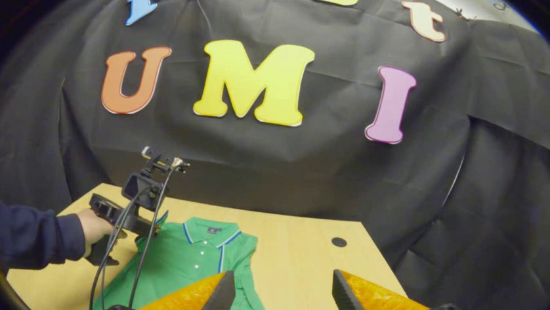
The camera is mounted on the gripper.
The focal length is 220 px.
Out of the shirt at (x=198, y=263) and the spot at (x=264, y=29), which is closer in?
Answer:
The shirt at (x=198, y=263).
